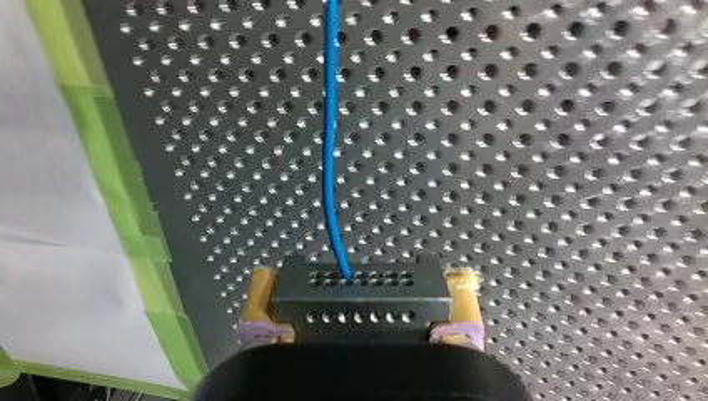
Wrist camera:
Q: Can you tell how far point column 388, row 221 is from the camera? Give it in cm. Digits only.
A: 34
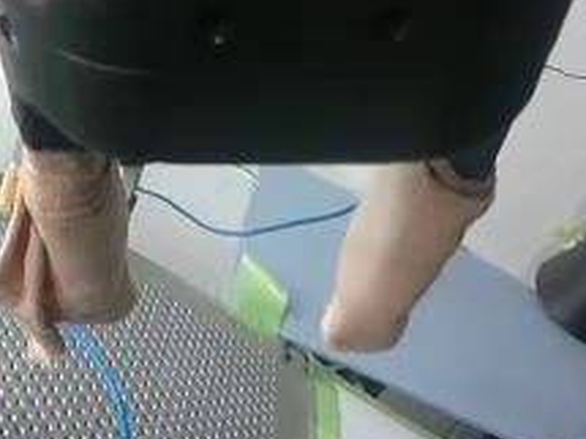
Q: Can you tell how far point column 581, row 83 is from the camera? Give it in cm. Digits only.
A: 161
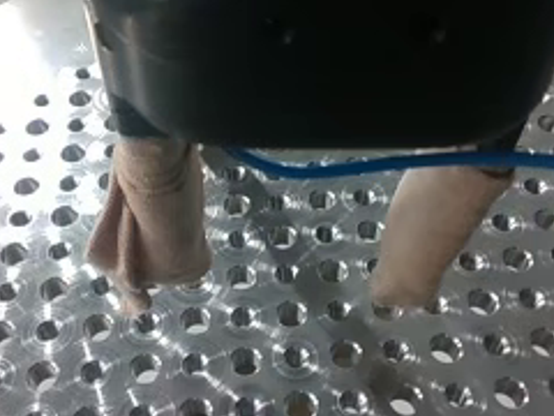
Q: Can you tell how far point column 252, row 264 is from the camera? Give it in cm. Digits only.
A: 22
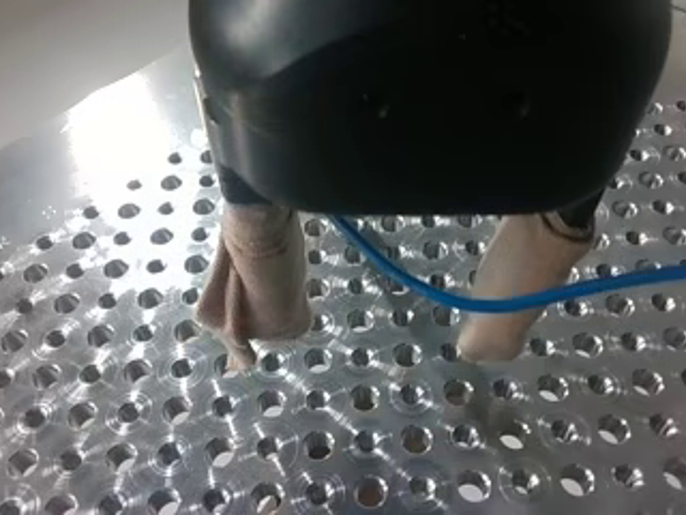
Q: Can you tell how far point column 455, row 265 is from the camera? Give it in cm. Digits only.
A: 23
